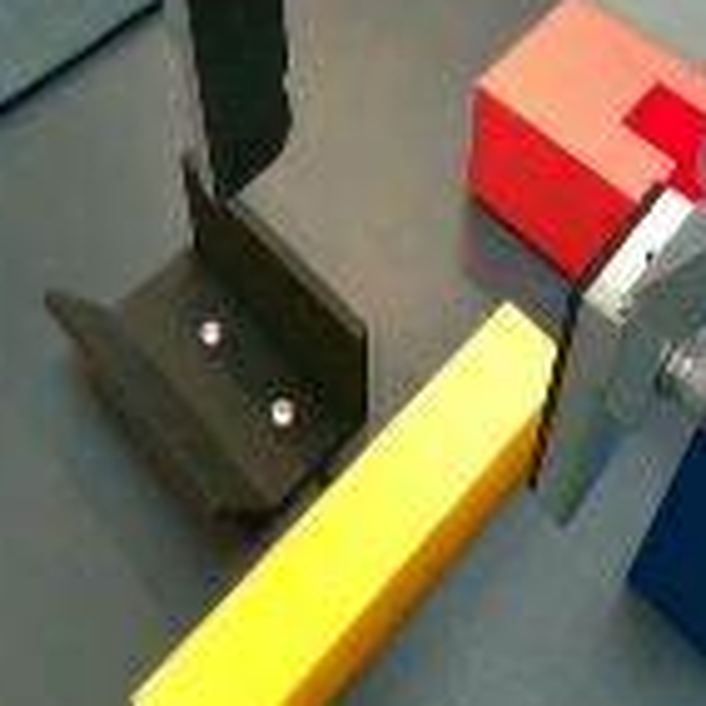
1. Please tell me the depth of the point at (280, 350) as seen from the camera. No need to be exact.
370 mm
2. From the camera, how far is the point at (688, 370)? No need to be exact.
115 mm
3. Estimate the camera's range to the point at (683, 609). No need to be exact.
300 mm
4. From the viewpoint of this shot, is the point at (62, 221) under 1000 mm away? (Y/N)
Y
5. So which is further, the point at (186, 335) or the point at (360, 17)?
The point at (360, 17)
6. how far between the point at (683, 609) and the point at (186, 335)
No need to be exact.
238 mm
